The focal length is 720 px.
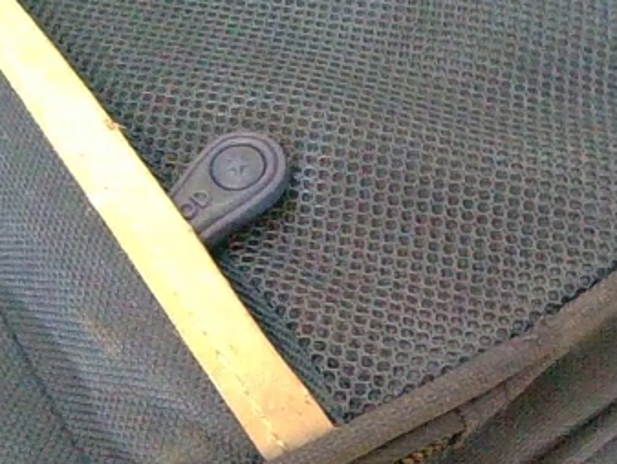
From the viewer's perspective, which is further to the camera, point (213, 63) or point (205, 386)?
point (213, 63)

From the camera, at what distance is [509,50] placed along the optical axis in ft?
0.413

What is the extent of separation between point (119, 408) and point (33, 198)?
0.119 ft

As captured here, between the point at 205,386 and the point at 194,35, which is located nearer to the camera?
the point at 205,386

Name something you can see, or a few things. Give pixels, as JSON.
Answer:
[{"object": "mesh panel", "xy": [440, 96]}]

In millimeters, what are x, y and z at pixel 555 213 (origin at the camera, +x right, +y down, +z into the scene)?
(38, -3, 110)

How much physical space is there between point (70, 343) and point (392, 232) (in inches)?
1.95

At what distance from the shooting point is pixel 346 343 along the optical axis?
9.9cm

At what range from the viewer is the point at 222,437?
93 millimetres

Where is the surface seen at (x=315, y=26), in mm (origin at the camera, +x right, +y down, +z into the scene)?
(2, -35, 129)

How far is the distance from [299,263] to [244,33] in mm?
45

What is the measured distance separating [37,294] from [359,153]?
0.053 meters

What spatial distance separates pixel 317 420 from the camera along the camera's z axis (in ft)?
0.305

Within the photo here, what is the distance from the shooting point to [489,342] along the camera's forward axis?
0.324 ft

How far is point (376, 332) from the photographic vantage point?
10.0 cm

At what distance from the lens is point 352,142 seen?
114 mm

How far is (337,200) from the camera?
0.110m
